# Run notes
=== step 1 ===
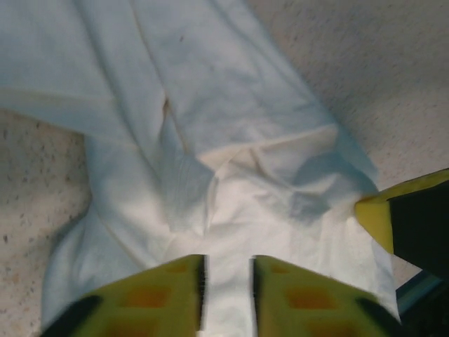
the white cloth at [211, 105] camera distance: 17.9cm
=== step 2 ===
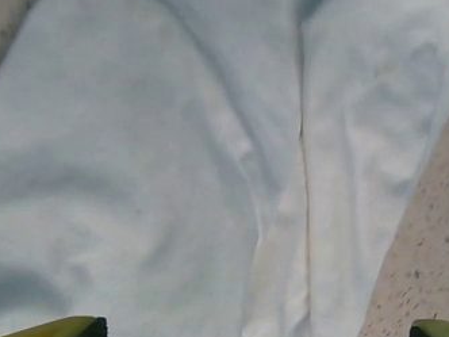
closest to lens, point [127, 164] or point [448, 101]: Point [127, 164]
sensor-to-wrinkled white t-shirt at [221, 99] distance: 21.5cm
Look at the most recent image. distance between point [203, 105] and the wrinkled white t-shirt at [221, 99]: 0.8cm
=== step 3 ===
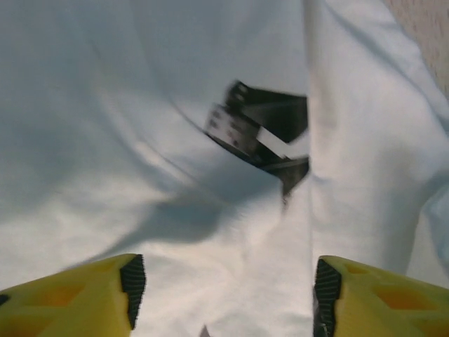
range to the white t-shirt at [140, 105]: 12.9cm
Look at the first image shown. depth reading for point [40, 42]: 16.7cm
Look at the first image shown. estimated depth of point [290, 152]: 21.2cm
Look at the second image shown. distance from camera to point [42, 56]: 18.7cm
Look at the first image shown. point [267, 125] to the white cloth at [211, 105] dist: 4.5cm
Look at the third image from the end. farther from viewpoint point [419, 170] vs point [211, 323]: Point [419, 170]
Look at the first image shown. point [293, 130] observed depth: 20.7cm
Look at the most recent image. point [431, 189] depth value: 23.4cm
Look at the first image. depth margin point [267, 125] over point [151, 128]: 2.9cm
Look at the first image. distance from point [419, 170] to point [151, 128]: 33.2cm
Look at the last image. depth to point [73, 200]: 12.5cm
